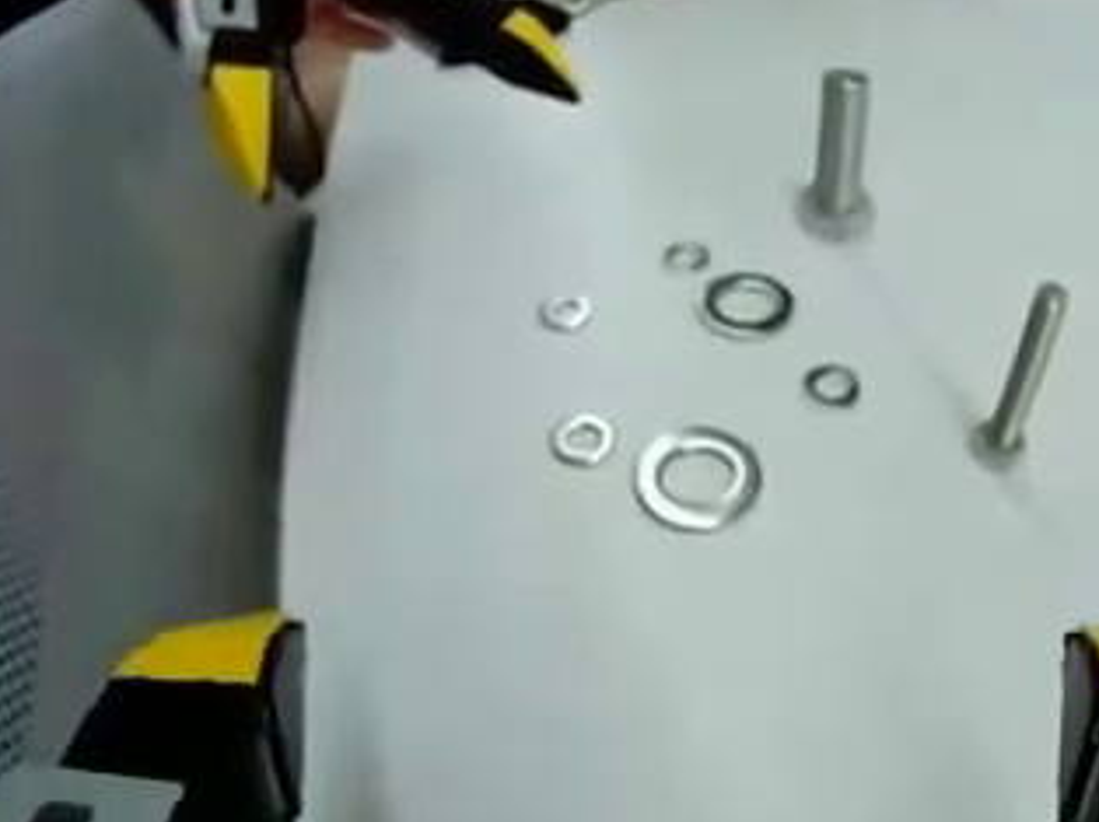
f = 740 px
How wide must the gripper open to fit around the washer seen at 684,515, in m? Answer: 0.036 meters.
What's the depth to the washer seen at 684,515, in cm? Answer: 19.8 centimeters.
